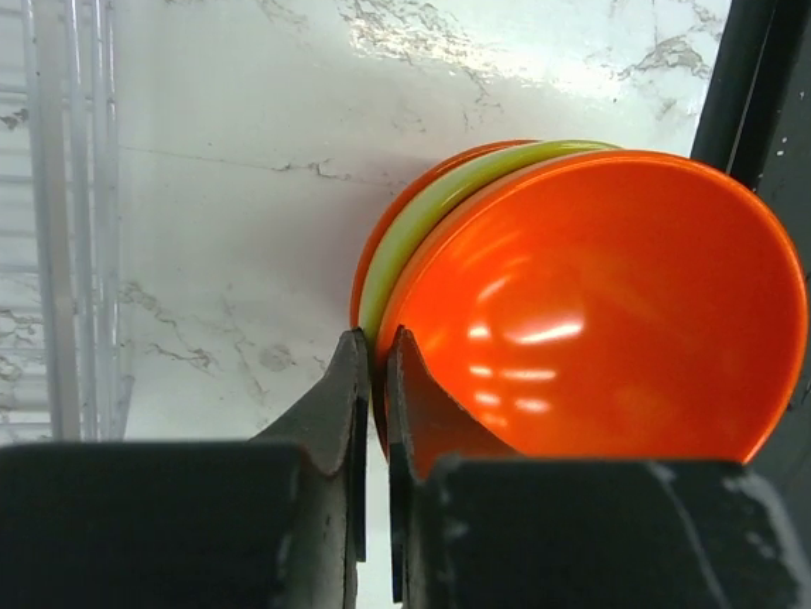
Tell me if the tool tip is pointed at the orange bowl at (608, 304) with no more than 2 inches of miss. Reply YES or NO. NO.
Which direction, left or right, aligns the end effector with the green bowl at (466, 178)? Hmm, right.
Would moving the gripper 0.49 inches in its pointing direction leave it still before the orange bowl at (608, 304)? Reply YES or NO. YES.
